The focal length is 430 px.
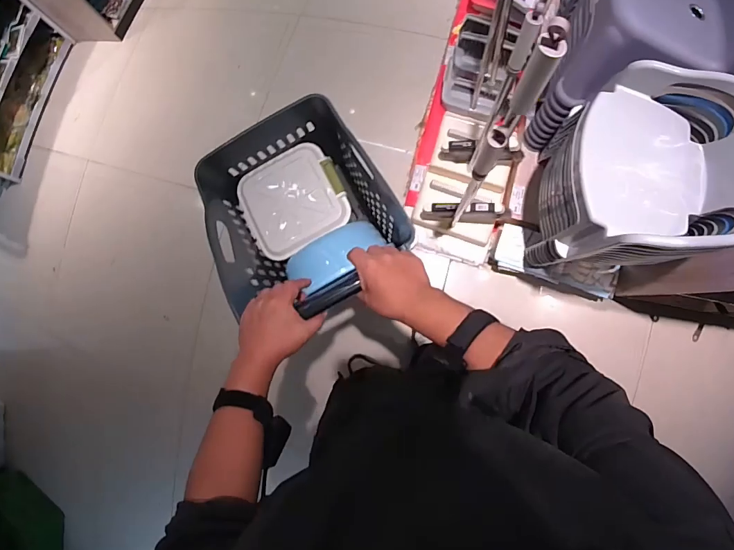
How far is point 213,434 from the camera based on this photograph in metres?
0.427

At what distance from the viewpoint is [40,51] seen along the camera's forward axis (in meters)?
1.274

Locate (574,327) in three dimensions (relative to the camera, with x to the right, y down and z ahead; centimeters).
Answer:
(66.9, 18.5, 126.7)

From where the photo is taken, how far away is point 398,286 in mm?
511

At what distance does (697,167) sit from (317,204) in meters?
0.881

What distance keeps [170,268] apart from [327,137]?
2.546 ft

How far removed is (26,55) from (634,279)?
252.3cm

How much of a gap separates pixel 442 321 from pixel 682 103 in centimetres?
67.6

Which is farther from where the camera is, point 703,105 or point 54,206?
point 54,206

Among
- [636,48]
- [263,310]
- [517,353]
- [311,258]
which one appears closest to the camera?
[517,353]

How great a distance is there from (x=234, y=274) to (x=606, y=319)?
115.6cm

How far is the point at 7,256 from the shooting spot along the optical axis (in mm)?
1477

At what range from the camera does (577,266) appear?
1161 millimetres

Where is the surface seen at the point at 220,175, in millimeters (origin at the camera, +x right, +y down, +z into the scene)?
(-370, -242, 1005)

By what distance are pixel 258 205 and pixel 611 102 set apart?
0.870 m

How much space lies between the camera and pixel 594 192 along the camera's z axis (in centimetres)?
66.7

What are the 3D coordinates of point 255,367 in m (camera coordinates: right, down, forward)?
(-0.131, 0.111, 0.482)

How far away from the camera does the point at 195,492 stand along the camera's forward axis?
0.373 metres

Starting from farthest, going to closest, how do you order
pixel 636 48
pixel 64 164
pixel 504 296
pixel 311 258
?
pixel 64 164 → pixel 504 296 → pixel 311 258 → pixel 636 48

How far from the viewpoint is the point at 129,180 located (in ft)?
4.782

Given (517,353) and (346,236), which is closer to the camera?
(517,353)

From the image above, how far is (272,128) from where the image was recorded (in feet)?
3.191

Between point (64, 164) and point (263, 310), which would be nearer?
point (263, 310)
